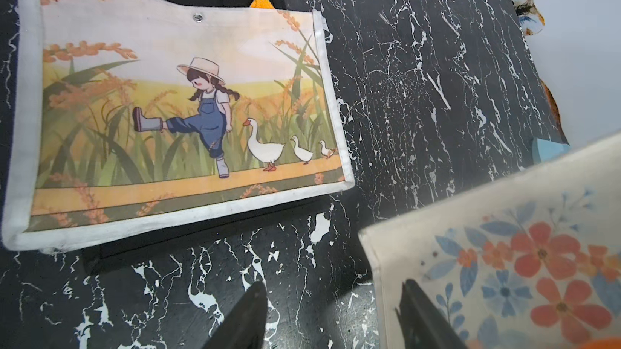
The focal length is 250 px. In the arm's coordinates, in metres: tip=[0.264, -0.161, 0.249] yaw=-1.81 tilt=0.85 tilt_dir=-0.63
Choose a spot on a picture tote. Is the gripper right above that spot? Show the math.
Picture tote: pixel (169, 118)
Going straight down, the gripper lands at: (258, 254)
Gap right in the image: about -0.111 m
Gap up in the image: about 0.140 m
Image right, in the arm's axes = (cos(yaw), sin(yaw)) = (cos(-1.81), sin(-1.81)) = (-0.237, -0.972)
Image up, in the arm's axes = (-sin(yaw), cos(yaw)) = (0.972, -0.237)
Move = gap right * image right + gap up * image up = -0.111 * (-0.237, -0.972) + 0.140 * (0.972, -0.237) = (0.162, 0.075) m
Target = tip + move = (0.264, -0.161) + (0.162, 0.075) = (0.426, -0.086) m
Distance to move = sqrt(0.162^2 + 0.075^2) = 0.179 m
Lined up (within 0.02 m)? 0.179 >= 0.02, so no
